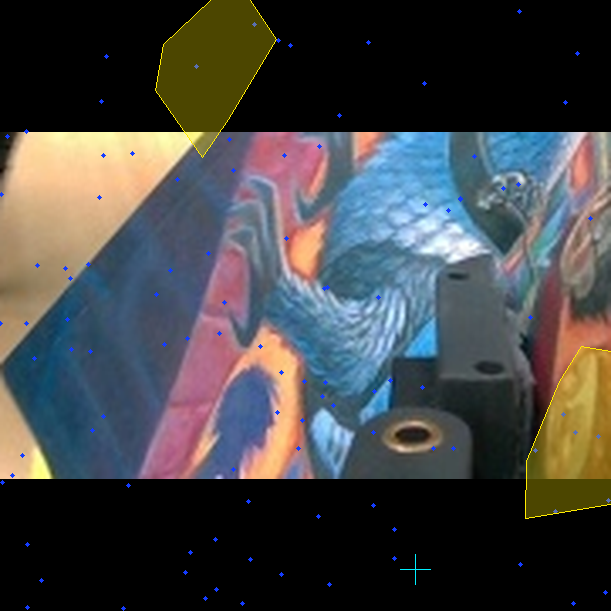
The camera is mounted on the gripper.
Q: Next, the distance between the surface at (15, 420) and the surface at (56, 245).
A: roughly 118 mm
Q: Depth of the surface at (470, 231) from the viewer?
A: Looks like 115 mm.
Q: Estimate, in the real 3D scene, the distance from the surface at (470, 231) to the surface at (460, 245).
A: Estimated: 3 mm.
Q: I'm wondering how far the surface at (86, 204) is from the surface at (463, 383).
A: About 384 mm, straight-line.
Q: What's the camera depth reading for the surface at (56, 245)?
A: The depth is 405 mm.
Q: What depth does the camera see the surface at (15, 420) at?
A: I'd say 315 mm.
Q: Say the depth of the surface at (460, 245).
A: It's about 116 mm away.
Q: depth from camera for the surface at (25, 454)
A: The camera is 302 mm from the surface at (25, 454).
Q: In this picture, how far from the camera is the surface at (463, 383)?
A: The surface at (463, 383) sits about 77 mm away.
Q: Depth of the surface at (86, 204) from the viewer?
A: Maybe 431 mm.
